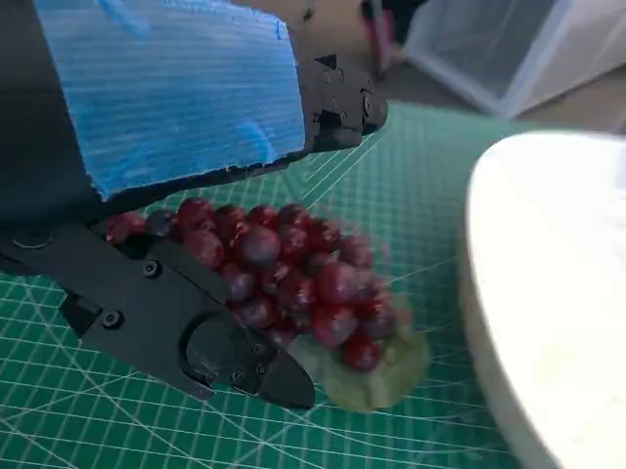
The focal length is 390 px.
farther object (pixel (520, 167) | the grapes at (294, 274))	pixel (520, 167)
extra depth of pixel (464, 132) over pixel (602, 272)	9.3cm
